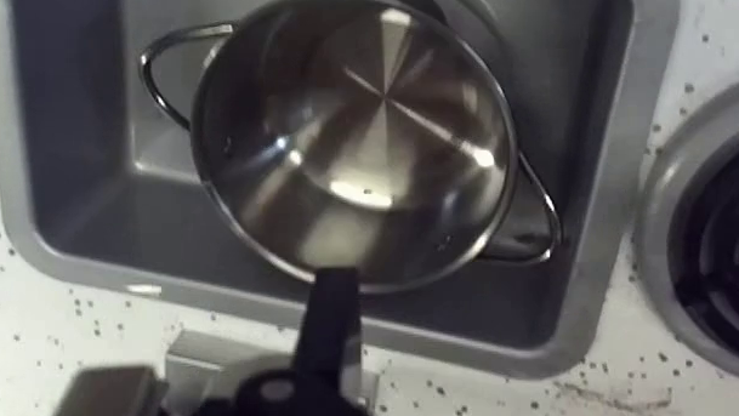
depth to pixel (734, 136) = 0.29 metres
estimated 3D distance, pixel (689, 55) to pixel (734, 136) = 0.03 metres
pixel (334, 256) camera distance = 0.38 metres
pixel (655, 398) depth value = 0.36 metres
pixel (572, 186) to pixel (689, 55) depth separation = 0.06 metres
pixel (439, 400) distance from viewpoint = 0.39 metres
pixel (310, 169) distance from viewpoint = 0.40 metres
